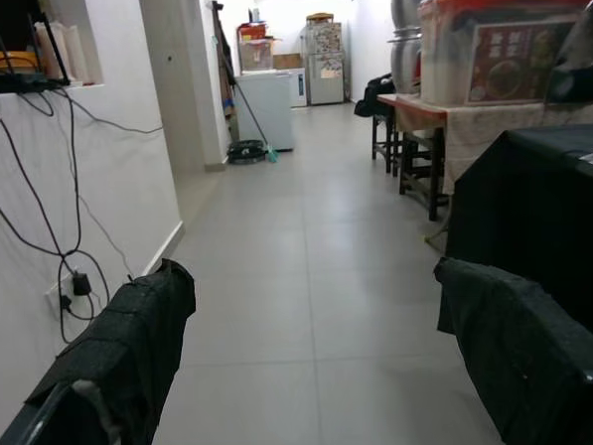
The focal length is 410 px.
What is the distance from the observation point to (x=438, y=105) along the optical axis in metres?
1.110

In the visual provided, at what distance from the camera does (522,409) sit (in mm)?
72

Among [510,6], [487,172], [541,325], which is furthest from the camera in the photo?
[510,6]

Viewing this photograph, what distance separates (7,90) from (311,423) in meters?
1.071

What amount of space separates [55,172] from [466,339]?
1201 millimetres

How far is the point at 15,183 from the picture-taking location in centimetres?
92.6

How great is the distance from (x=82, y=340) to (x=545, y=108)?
3.839ft

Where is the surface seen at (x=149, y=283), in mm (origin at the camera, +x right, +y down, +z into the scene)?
(-32, 13, 87)

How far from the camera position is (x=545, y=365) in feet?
0.219

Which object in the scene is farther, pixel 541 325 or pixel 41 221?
pixel 41 221

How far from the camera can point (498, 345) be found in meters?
0.080

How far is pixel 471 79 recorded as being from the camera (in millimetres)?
1023

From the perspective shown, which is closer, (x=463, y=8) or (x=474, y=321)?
(x=474, y=321)

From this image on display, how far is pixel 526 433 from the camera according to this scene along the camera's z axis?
0.230 feet

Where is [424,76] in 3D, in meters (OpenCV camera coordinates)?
(0.379, -0.431, 1.206)

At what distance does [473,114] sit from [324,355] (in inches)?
30.68

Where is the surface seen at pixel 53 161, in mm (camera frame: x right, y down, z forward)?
(-642, -161, 1062)

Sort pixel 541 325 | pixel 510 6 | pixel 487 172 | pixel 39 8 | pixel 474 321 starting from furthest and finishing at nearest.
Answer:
pixel 39 8
pixel 510 6
pixel 487 172
pixel 474 321
pixel 541 325

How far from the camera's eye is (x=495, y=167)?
772 mm

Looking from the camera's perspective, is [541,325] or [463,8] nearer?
[541,325]

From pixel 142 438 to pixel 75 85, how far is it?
136.5 cm

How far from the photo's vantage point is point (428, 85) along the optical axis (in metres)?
1.188
